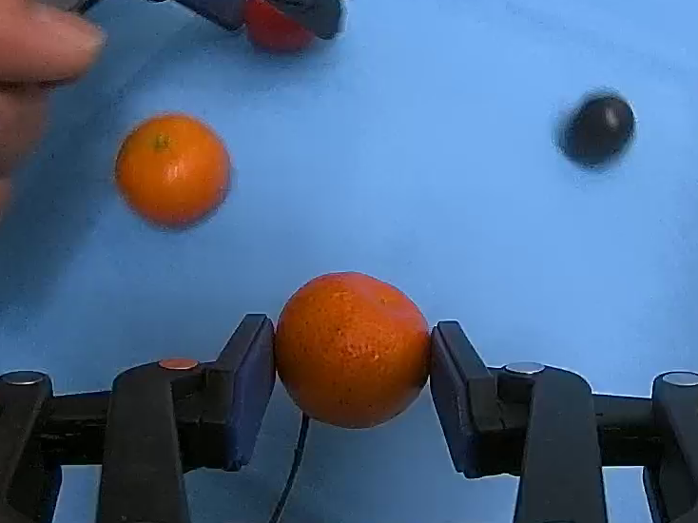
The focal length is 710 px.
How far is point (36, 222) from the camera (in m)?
0.239
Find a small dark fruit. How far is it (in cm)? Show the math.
Pixel: (594, 129)
Endpoints: (573, 107), (622, 154)
Span in pixels = sqrt((622 - 573)^2 + (154 - 107)^2) = 68 px
Real span ≈ 2.5 cm
Distance = focal length * real span / span in pixels = 710 * 2.5 / 68 = 26.1 cm
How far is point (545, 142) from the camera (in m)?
0.258
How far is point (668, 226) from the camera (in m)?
0.232
